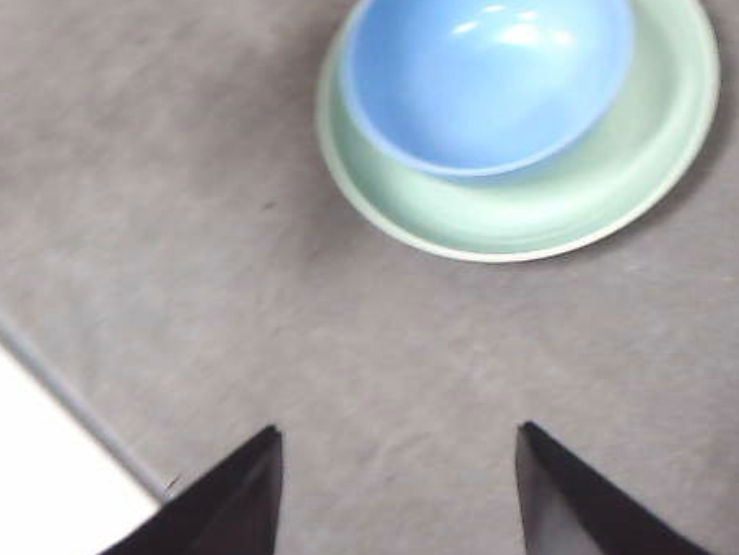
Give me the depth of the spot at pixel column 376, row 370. In camera coordinates, the spot at pixel column 376, row 370 has a depth of 14.5 inches.
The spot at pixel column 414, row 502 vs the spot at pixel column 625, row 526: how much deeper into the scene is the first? The spot at pixel column 414, row 502 sits deeper in the scene than the spot at pixel column 625, row 526, by 10.1 inches.
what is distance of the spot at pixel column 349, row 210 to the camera From where the picture was taken, the spot at pixel column 349, row 210 is about 15.9 inches away.
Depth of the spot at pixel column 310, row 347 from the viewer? From the lens, the spot at pixel column 310, row 347 is about 15.1 inches away.
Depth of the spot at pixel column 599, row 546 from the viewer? The spot at pixel column 599, row 546 sits 3.2 inches from the camera.
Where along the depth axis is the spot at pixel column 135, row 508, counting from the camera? The spot at pixel column 135, row 508 is at a depth of 14.9 inches.
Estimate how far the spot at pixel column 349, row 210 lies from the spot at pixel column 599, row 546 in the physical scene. The spot at pixel column 599, row 546 and the spot at pixel column 349, row 210 are 13.0 inches apart.
